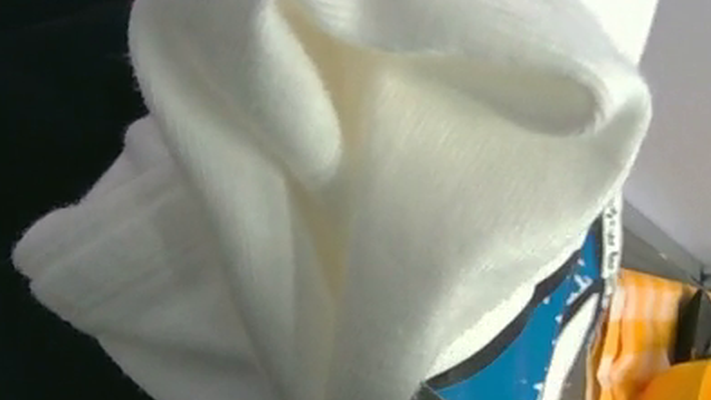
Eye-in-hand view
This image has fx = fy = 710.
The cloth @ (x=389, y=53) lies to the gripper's right.
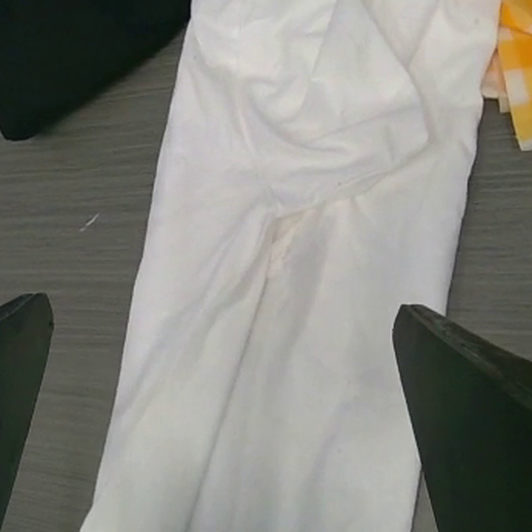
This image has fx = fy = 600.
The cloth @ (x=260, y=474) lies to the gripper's right.
